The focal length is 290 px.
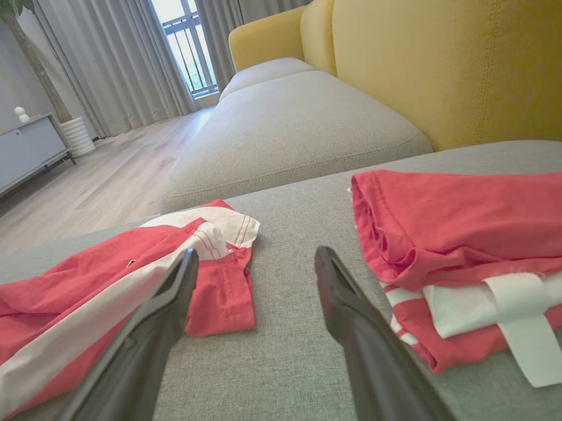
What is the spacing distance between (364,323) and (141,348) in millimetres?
55

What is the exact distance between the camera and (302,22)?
222.2cm

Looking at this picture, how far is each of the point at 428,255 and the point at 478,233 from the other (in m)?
0.04

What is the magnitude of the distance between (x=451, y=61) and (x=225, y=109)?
2.525 feet

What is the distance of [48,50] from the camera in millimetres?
2965

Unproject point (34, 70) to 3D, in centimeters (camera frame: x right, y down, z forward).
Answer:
(-240.0, -138.2, 262.0)

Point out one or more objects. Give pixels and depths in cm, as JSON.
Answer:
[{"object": "yellow backrest", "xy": [462, 70], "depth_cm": 49.1}]

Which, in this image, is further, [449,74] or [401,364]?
[449,74]

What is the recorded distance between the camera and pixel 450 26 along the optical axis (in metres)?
0.49

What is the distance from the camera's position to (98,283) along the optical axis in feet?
0.69

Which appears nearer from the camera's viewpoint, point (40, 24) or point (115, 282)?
point (115, 282)

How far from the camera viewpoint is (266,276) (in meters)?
0.23

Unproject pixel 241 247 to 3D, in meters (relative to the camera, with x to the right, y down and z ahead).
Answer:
(-0.036, 0.034, 0.259)

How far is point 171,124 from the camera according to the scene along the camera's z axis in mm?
3194

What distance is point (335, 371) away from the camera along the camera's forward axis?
161mm

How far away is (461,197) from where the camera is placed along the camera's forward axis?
213mm

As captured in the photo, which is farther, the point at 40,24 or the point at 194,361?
the point at 40,24

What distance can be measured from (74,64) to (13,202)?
199.4 cm
